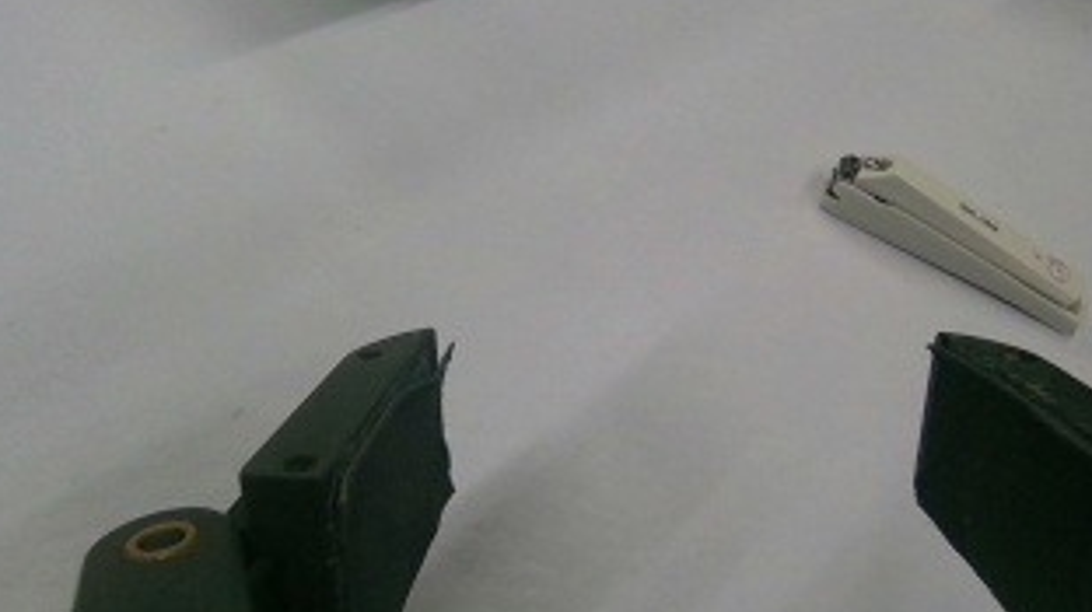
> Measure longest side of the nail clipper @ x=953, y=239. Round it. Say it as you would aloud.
seven centimetres
